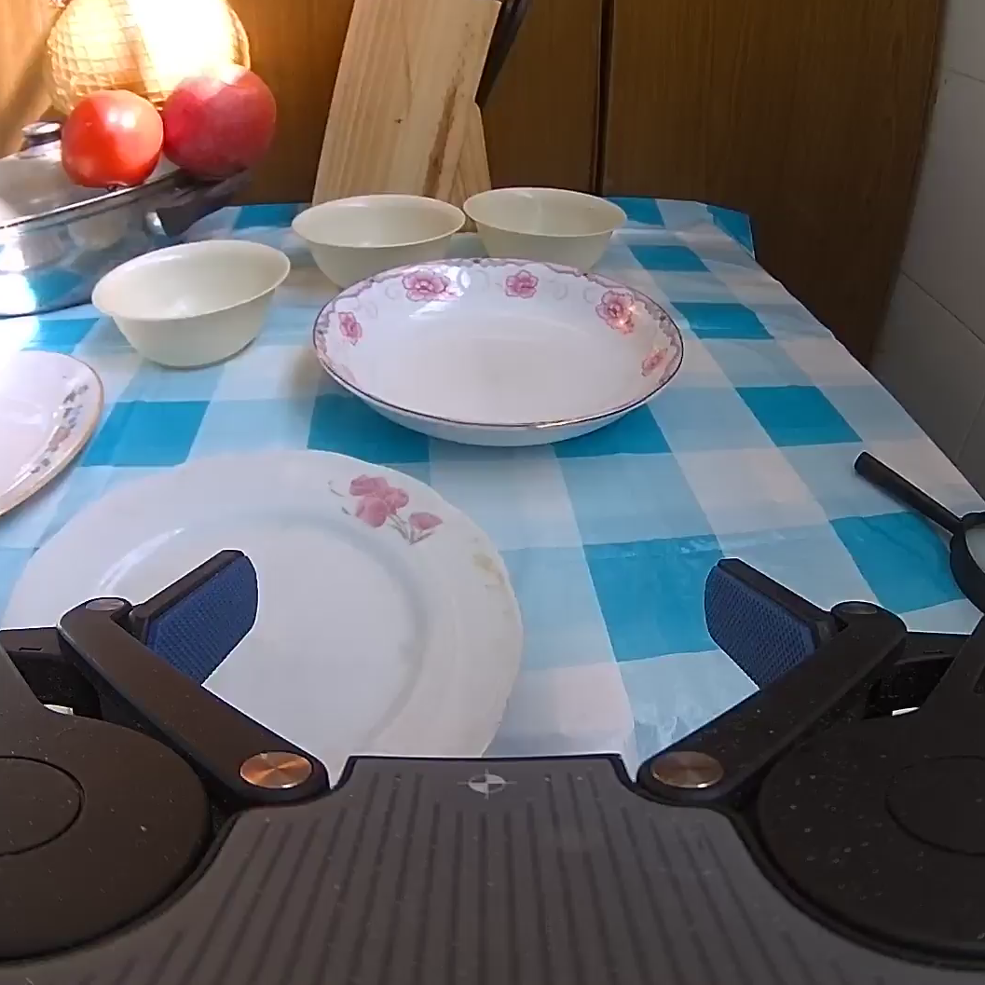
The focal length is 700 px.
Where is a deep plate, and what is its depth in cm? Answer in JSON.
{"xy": [485, 351], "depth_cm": 38.0}
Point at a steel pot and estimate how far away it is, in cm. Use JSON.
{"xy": [8, 238], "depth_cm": 36.2}
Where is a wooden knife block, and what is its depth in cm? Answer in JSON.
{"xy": [402, 120], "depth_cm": 51.7}
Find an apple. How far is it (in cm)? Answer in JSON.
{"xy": [215, 116], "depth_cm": 41.0}
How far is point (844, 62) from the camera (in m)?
0.568
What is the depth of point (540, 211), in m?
0.523
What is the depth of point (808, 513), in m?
0.280
